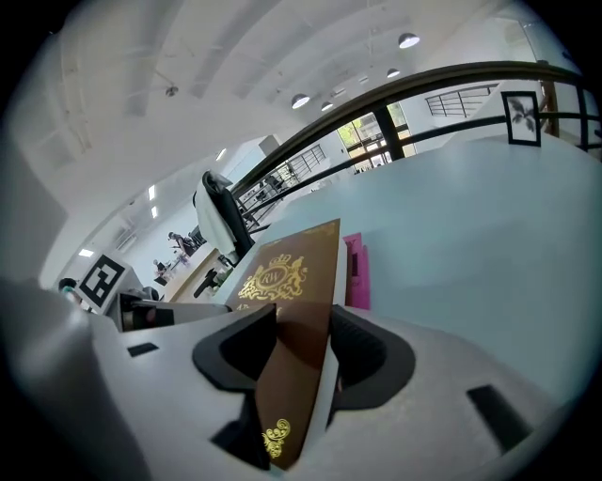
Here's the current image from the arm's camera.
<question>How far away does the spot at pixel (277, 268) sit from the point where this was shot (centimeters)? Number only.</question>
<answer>15.3</answer>
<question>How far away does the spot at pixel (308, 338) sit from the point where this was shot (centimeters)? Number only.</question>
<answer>9.8</answer>
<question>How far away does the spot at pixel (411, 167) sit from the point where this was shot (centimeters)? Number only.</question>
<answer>34.4</answer>
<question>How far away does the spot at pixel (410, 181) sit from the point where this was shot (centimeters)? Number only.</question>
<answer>29.7</answer>
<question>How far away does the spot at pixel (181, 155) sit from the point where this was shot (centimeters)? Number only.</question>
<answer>209.4</answer>
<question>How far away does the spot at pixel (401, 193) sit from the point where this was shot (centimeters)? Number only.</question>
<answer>28.6</answer>
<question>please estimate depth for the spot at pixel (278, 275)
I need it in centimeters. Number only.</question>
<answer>14.6</answer>
